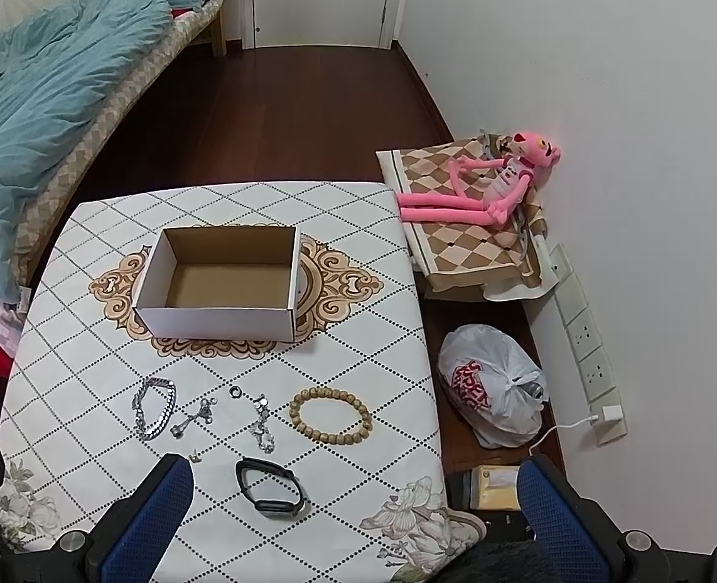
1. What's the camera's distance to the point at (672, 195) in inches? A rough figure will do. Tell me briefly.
About 18 inches from the camera.
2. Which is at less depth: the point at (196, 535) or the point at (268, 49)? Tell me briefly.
The point at (196, 535) is nearer.
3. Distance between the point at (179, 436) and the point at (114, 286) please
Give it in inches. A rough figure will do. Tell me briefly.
Straight line: 10 inches.
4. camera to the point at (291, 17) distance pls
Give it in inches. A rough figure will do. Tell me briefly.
I'd say 77 inches.
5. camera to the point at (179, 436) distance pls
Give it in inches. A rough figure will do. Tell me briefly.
I'd say 14 inches.
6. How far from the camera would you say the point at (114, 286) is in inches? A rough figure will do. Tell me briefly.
Depth: 18 inches.
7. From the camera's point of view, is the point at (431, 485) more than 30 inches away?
no
